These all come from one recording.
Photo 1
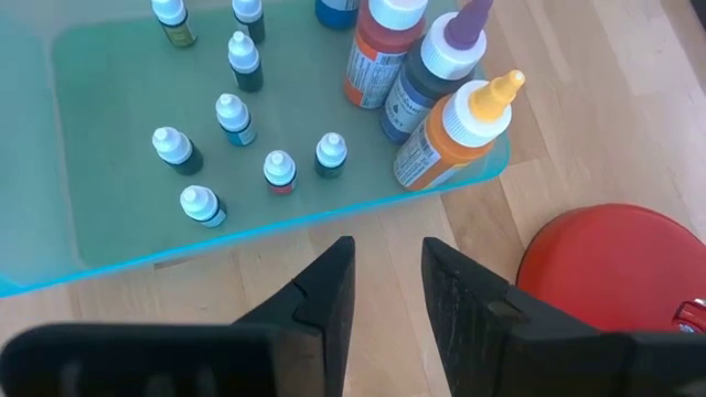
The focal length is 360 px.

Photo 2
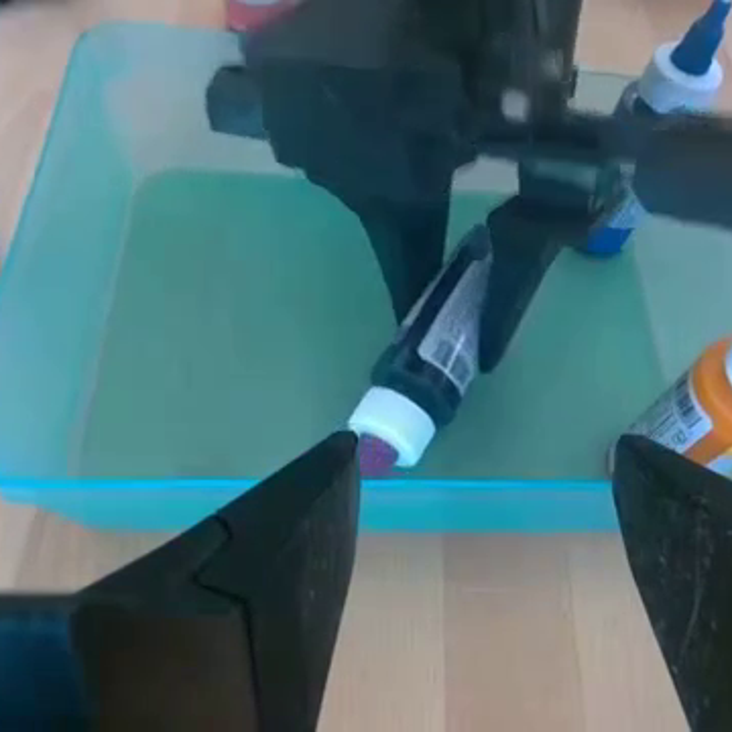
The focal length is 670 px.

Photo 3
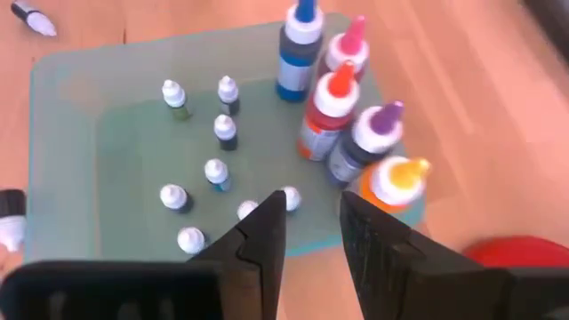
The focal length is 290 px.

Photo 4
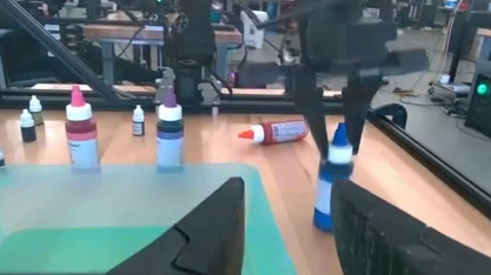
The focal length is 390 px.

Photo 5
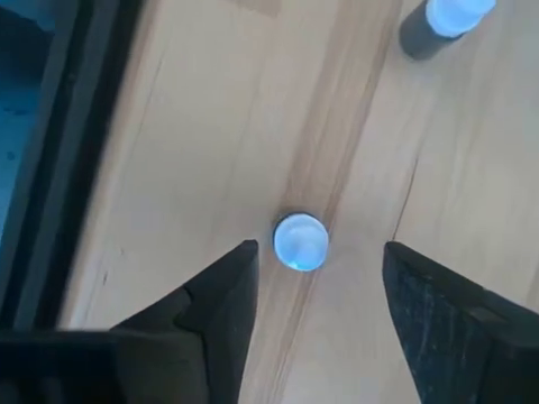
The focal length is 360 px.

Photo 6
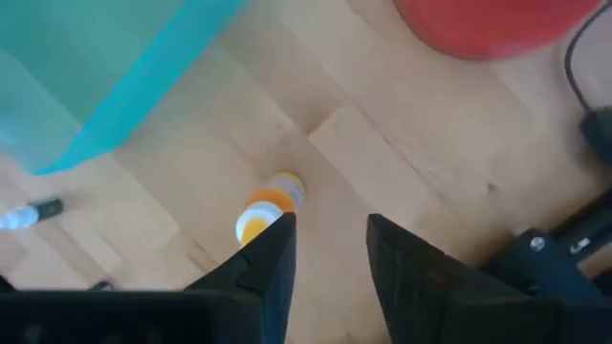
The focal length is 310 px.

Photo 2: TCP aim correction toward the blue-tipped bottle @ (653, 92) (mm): right: 76 and up: 64
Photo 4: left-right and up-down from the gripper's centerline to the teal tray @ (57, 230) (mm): left: 210 and down: 168
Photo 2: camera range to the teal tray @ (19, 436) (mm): 213
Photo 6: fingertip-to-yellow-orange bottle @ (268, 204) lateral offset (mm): left: 32
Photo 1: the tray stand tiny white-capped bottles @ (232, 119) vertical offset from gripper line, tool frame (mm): up: 27
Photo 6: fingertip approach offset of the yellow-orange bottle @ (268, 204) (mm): 63
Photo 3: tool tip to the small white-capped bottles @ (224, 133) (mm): 145
